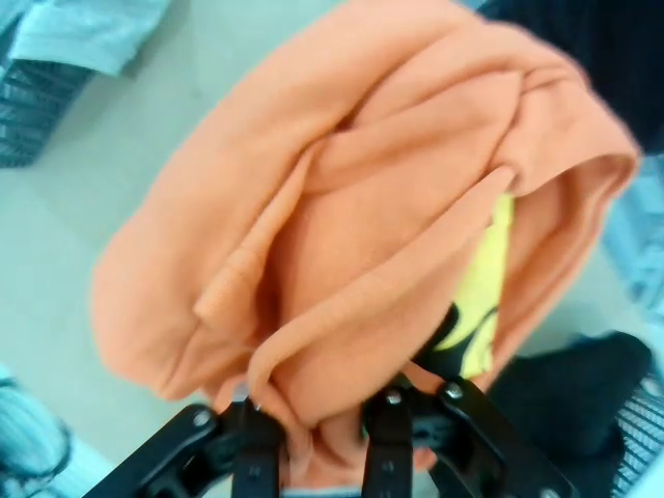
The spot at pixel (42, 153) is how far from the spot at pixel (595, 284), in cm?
It's about 66.4 cm.
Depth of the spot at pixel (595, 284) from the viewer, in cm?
Depth: 39.7 cm.
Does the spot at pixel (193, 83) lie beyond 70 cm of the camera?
no
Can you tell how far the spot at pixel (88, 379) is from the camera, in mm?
Approximately 348 mm.
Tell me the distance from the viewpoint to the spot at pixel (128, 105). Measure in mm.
Roughly 309 mm.
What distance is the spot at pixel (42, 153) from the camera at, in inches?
That's 11.9 in.
